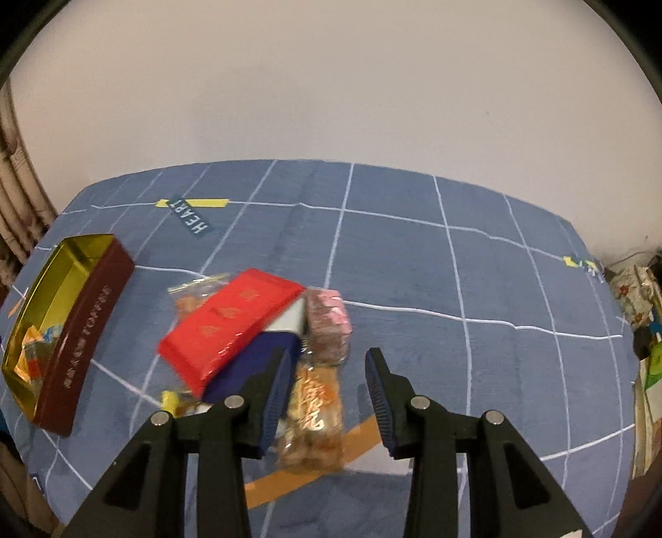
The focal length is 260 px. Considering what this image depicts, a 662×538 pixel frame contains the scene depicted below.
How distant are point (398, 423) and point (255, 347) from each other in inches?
4.44

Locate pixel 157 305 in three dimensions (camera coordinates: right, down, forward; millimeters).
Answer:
(-168, 19, 212)

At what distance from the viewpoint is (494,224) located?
0.916ft

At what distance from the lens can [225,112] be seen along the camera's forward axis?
0.319m

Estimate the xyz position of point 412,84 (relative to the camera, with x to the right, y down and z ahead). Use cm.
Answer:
(11.5, -26.9, 24.7)

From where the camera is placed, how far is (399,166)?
0.347 m

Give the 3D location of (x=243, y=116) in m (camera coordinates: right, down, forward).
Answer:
(-0.132, -0.269, 0.323)

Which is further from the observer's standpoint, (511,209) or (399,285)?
(511,209)

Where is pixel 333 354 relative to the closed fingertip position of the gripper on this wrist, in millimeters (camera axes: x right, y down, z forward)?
(3, 8, 29)

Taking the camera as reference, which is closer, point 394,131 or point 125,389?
point 125,389

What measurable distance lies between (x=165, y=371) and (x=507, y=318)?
0.310 meters

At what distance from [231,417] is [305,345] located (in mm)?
104

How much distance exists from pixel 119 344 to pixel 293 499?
0.210 metres

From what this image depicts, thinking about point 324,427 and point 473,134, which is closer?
point 324,427

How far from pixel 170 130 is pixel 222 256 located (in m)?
0.334

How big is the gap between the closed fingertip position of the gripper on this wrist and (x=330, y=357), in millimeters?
32

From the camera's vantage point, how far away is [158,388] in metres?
0.161

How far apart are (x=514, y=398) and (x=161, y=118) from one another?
0.641 m

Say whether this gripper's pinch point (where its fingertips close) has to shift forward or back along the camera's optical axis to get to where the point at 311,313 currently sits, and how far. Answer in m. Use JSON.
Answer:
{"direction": "forward", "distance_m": 0.033}

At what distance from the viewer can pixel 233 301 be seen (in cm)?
17.5

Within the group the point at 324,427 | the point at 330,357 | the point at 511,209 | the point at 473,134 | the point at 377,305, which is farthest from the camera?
the point at 511,209

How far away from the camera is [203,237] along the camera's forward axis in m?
0.268

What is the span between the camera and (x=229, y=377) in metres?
0.142

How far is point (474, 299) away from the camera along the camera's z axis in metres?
0.211

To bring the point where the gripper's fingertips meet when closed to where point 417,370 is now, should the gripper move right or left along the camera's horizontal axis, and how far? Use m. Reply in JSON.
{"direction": "right", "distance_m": 0.067}

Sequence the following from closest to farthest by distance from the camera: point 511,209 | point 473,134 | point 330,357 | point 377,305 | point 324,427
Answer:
1. point 324,427
2. point 330,357
3. point 377,305
4. point 473,134
5. point 511,209

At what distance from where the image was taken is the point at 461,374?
170mm
